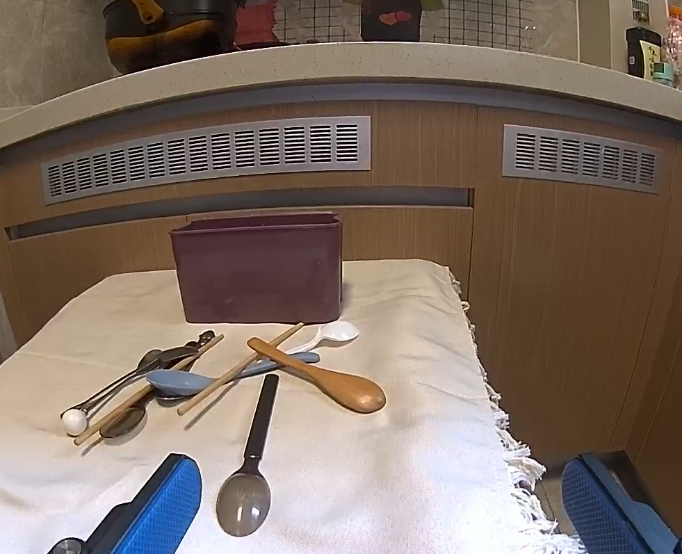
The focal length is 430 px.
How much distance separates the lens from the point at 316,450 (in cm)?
26.7

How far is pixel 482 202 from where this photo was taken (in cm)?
60.1

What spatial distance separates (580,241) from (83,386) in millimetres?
693

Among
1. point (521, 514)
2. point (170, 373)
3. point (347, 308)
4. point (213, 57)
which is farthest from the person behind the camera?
point (213, 57)

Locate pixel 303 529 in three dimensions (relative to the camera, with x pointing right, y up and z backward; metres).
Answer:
(-0.023, -0.136, -0.205)

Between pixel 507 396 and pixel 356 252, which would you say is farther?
pixel 507 396

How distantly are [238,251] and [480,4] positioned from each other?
1016 millimetres

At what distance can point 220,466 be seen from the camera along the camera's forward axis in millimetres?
254

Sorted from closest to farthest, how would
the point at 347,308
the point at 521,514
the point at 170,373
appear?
the point at 521,514 → the point at 170,373 → the point at 347,308

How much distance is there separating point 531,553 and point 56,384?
0.427m

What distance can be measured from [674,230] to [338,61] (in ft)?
1.991

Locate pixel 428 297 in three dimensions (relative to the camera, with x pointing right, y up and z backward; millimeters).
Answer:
(97, -23, -471)

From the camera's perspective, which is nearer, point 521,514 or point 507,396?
point 521,514

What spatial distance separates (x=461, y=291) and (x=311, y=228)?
32.5 cm

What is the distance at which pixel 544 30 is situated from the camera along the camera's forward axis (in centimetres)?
96.1

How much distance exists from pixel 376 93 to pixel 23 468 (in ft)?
1.936

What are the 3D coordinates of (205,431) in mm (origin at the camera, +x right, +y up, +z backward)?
(-102, -110, -290)

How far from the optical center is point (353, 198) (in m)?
0.619

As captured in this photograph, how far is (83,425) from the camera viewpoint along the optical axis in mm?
288

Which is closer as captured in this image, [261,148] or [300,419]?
[300,419]

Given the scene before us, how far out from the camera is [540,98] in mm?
541

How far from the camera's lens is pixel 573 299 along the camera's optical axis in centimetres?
63.4

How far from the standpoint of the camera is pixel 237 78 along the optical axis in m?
0.548
